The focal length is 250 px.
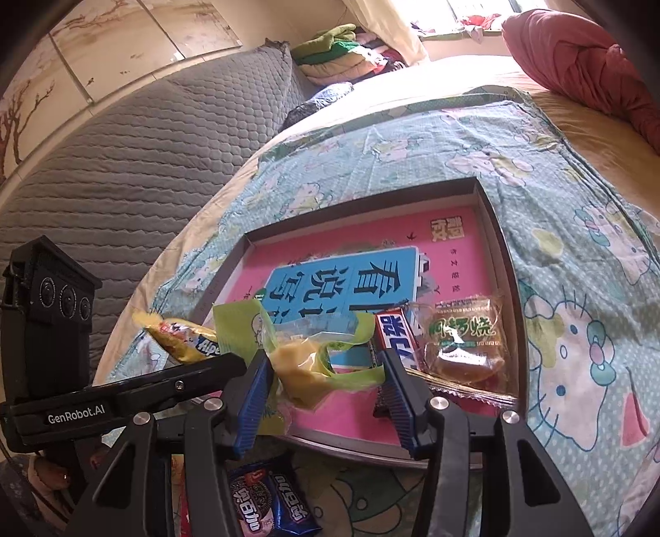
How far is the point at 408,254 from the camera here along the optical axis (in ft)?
0.686

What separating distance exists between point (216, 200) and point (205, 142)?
32.9 cm

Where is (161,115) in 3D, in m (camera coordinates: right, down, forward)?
(-0.579, -0.607, 0.587)

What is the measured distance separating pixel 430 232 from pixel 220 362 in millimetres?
196

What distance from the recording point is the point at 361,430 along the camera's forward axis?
5.24 inches

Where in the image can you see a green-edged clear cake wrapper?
(305, 364)

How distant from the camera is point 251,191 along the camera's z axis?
0.543 metres

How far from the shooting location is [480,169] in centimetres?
23.7

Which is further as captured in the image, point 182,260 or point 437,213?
point 182,260

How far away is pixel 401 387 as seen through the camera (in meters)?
0.087

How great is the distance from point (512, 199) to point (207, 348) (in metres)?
0.286

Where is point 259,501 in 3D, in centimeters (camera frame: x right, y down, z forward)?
(-4.0, 12.6, 10.8)

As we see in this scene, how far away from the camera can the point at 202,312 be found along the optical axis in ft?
0.904

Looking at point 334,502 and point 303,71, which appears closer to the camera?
point 334,502

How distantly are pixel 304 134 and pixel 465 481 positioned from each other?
74.8cm

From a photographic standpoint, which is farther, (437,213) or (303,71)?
(303,71)

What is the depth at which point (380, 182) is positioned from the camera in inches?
12.27

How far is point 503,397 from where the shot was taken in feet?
0.294
